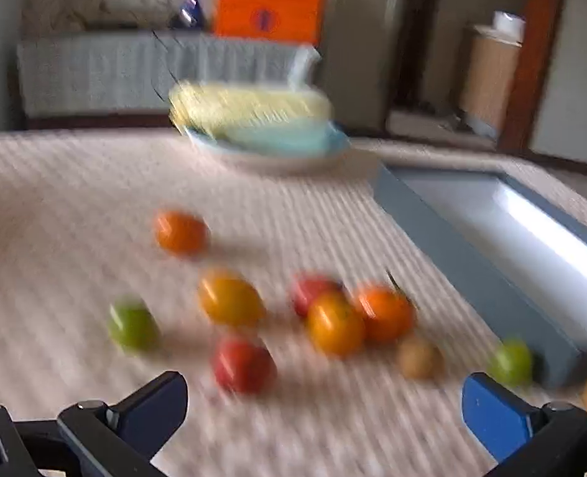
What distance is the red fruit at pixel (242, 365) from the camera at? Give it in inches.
8.8 inches

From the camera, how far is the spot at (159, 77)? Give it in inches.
67.9 inches

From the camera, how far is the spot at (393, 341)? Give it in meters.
0.275 meters

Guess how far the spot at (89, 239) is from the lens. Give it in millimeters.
356 millimeters

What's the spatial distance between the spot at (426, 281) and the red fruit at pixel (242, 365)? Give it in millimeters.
190 millimeters

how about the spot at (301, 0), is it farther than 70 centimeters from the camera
yes

